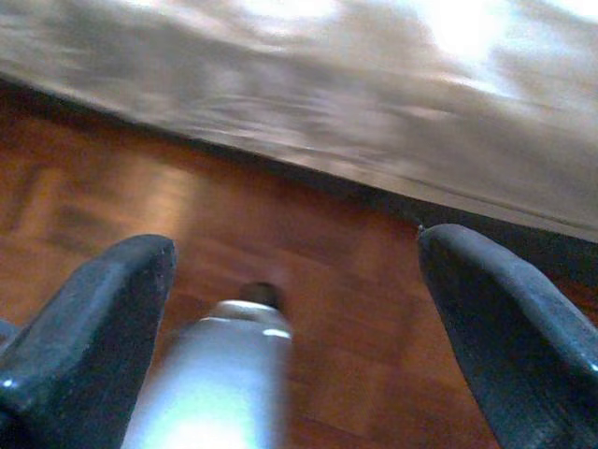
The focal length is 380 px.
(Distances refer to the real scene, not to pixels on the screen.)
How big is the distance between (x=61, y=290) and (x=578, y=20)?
299mm

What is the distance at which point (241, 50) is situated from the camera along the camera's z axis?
1.073ft

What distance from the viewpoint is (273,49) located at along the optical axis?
0.31 m

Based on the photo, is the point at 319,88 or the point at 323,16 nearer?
the point at 323,16

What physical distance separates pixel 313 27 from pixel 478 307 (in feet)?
0.86

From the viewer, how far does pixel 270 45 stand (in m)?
0.31

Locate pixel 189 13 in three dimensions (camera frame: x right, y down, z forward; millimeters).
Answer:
(-88, -166, 305)

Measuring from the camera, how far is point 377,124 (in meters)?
0.36

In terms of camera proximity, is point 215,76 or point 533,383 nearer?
point 533,383

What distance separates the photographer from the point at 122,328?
0.07 meters

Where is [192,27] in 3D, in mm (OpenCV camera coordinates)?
(-90, -162, 318)

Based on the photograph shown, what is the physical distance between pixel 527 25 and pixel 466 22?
0.04 m

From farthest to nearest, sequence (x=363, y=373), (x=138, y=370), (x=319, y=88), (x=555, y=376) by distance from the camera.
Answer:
1. (x=363, y=373)
2. (x=319, y=88)
3. (x=138, y=370)
4. (x=555, y=376)

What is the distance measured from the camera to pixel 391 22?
25.8 cm

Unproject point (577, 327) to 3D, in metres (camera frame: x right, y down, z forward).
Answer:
(0.044, 0.017, 0.059)

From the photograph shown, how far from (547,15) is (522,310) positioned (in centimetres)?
24.9

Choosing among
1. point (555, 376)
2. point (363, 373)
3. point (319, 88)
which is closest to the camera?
point (555, 376)

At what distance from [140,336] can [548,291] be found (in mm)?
80

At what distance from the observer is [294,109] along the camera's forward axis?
0.38 meters

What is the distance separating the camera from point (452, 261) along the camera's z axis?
0.09m

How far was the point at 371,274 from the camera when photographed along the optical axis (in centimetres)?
65.9

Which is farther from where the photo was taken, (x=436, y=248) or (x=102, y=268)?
(x=436, y=248)

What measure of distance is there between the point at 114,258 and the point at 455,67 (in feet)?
0.90
